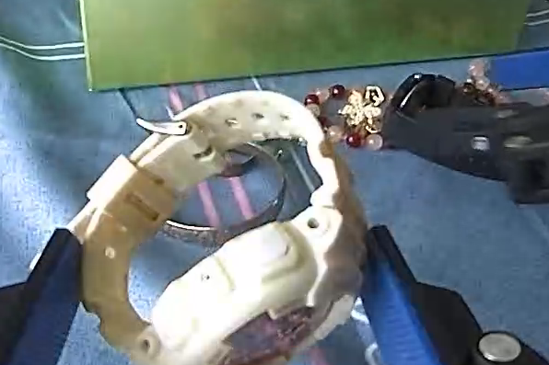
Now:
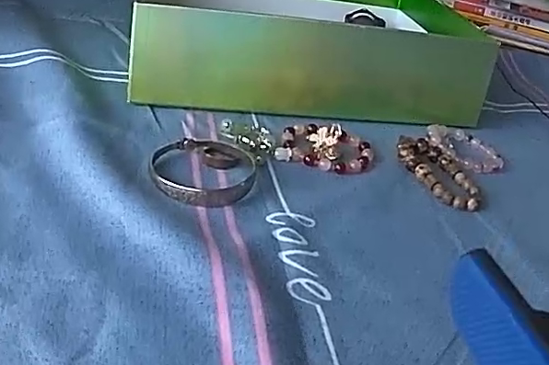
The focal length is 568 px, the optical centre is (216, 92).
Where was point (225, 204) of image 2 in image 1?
hidden
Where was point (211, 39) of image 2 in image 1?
out of view
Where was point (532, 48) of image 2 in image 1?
out of view
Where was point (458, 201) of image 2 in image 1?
hidden
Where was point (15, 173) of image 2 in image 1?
out of view
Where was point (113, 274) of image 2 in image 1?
out of view
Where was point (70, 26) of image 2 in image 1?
out of view
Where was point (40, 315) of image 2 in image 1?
out of view
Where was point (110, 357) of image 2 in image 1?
out of view
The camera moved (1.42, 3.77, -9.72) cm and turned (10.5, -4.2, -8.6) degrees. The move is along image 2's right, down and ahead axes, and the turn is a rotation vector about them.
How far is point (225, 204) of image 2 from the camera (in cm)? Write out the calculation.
Match in image 1: hidden, so can't triangulate
Estimated depth: about 29.7 cm
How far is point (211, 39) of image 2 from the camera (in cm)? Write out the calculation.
Match in image 1: out of view, so can't triangulate
Estimated depth: about 37.3 cm
